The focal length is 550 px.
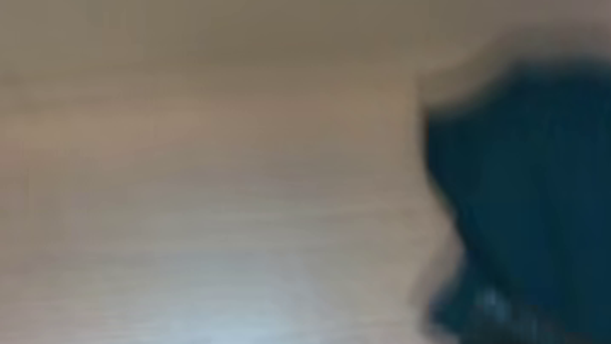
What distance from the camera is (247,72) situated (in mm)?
519

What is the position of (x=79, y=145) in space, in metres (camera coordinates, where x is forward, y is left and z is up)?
(0.494, 0.213, 0.024)

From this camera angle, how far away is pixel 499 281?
0.451 metres

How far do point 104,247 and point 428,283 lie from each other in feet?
0.843

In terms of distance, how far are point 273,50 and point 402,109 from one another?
0.134 meters

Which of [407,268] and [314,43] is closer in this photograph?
[407,268]

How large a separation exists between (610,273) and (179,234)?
327 millimetres

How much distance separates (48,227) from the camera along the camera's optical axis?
1.472 ft

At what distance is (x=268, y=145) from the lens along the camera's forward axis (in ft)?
1.666

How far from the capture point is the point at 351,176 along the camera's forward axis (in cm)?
49.6

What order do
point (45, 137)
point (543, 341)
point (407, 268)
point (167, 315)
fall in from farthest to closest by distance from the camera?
point (45, 137), point (407, 268), point (167, 315), point (543, 341)

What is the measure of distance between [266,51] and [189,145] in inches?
4.40

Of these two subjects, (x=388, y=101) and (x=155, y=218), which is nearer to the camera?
(x=155, y=218)

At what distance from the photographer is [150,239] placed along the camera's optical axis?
0.452m

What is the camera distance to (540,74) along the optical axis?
21.54 inches

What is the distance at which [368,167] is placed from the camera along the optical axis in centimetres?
50.3

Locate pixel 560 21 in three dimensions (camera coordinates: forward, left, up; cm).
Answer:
(54.6, -23.2, 14.1)

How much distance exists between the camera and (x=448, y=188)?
1.604ft

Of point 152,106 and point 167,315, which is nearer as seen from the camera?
point 167,315

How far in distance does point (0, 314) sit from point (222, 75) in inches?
11.02

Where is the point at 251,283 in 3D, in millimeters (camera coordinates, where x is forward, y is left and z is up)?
(439, 44, -86)

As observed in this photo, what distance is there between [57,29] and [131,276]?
214 mm

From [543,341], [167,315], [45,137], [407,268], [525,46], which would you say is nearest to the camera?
[543,341]
